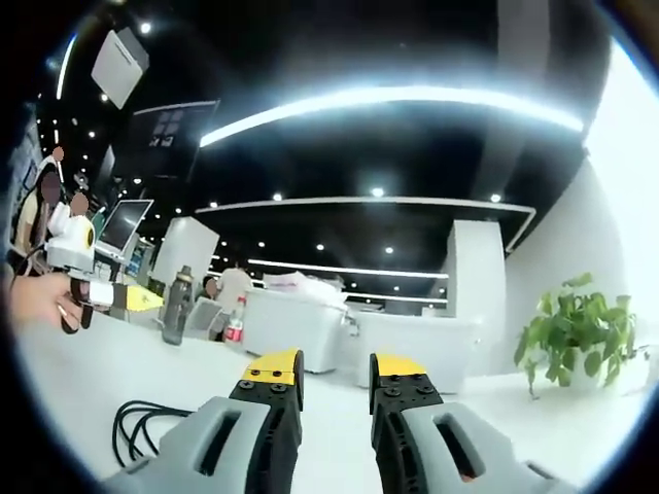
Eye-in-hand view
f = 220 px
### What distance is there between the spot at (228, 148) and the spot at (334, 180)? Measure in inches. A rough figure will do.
66 in

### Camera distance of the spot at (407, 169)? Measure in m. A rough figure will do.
2.55 m

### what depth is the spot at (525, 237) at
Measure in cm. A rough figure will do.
285 cm

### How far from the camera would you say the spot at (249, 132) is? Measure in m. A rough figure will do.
2.37 m

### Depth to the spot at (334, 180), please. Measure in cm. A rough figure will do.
301 cm

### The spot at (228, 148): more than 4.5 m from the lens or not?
Nope

